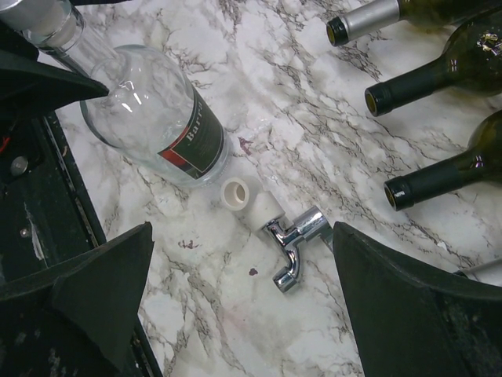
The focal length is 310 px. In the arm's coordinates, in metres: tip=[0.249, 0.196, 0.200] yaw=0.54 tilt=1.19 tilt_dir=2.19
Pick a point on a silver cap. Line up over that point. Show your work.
Silver cap: at (21, 15)
Spot straight below the gripper: (286, 260)
Offset right in the picture: about -0.102 m
Offset up in the picture: about 0.108 m
Picture right, in the arm's axes = (cos(yaw), sin(yaw)) = (cos(0.54), sin(0.54)) = (0.858, 0.514)
Picture up, in the arm's axes = (-sin(yaw), cos(yaw)) = (-0.514, 0.858)
Move = offset right * picture right + offset up * picture up = -0.102 * (0.858, 0.514) + 0.108 * (-0.514, 0.858) = (-0.143, 0.040) m
New position = tip + move = (0.249, 0.196) + (-0.143, 0.040) = (0.106, 0.236) m
Length of the move = sqrt((-0.143)^2 + 0.040^2) = 0.148 m
Lined up before the move (within 0.02 m)? 0.148 >= 0.02, so no
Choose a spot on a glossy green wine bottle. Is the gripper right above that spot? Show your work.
Glossy green wine bottle: at (480, 164)
Spot straight below the gripper: (286, 260)
Offset right in the picture: about 0.171 m
Offset up in the picture: about 0.067 m
Picture right, in the arm's axes = (cos(yaw), sin(yaw)) = (cos(0.54), sin(0.54)) = (0.858, 0.514)
Picture up, in the arm's axes = (-sin(yaw), cos(yaw)) = (-0.514, 0.858)
Move = offset right * picture right + offset up * picture up = 0.171 * (0.858, 0.514) + 0.067 * (-0.514, 0.858) = (0.112, 0.145) m
New position = tip + move = (0.249, 0.196) + (0.112, 0.145) = (0.361, 0.341) m
Length of the move = sqrt(0.112^2 + 0.145^2) = 0.183 m
Lined up (within 0.02 m)? 0.183 >= 0.02, so no
